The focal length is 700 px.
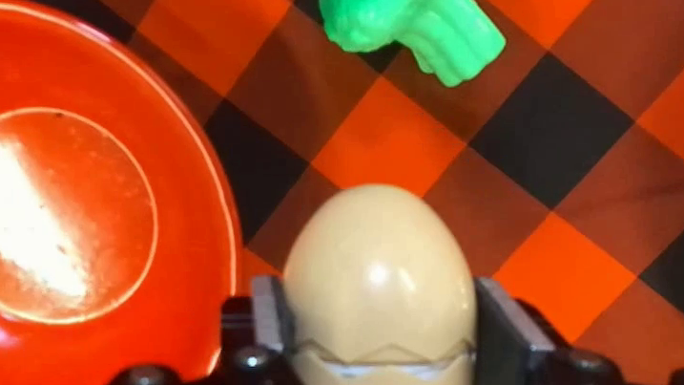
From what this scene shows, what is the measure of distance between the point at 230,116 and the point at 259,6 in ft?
0.130

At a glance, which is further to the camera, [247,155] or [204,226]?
[247,155]

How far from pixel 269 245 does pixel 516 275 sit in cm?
9.4

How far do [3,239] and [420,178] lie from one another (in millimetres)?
164

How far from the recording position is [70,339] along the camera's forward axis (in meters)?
0.267

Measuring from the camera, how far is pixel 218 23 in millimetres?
252

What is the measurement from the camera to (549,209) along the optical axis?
0.882 ft

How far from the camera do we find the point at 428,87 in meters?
0.259

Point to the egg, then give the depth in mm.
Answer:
(381, 307), 146 mm

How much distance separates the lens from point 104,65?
0.211 m

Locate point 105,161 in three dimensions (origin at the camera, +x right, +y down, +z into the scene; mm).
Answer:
(-90, -12, 258)

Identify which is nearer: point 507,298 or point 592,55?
point 507,298

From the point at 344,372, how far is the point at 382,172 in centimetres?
12.8

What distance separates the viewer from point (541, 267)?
27.3 cm

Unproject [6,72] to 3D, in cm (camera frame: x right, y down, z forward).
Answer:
(-11.7, -4.3, 23.5)

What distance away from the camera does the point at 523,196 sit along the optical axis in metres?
0.268

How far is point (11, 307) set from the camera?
0.877 feet

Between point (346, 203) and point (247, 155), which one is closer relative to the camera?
point (346, 203)
